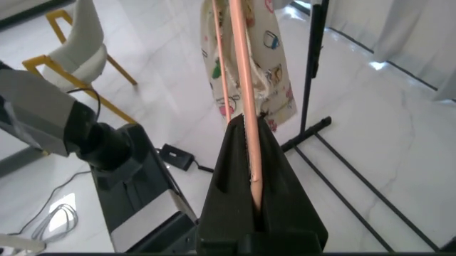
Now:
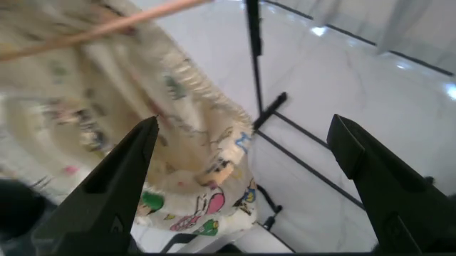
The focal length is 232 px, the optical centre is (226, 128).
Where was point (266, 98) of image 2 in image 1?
[309, 119]
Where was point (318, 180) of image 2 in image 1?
[344, 206]
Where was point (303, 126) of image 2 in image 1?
[341, 153]
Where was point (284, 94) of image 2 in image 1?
[329, 118]
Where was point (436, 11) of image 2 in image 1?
out of view
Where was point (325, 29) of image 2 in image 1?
[384, 65]
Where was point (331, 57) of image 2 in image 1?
[385, 93]
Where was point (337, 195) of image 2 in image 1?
[360, 226]
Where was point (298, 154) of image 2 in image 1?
[329, 177]
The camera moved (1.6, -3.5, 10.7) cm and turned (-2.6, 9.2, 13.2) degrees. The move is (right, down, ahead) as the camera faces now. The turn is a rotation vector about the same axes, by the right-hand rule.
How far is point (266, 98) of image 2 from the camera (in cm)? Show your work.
In image 1: (309, 119)
Lens distortion: small
With the camera's turn undone = (309, 119) rotated by (2.6, -9.2, -13.2) degrees = (264, 95)
Parallax in y = 95 - 98 = -3 px, too small to triangulate
Depth by eye ≈ 128.2 cm
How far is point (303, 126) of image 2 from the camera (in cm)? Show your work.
In image 1: (341, 153)
Lens distortion: small
With the camera's turn undone = (341, 153) rotated by (2.6, -9.2, -13.2) degrees = (299, 120)
Parallax in y = 120 - 126 = -6 px, too small to triangulate
Depth by eye ≈ 115.9 cm
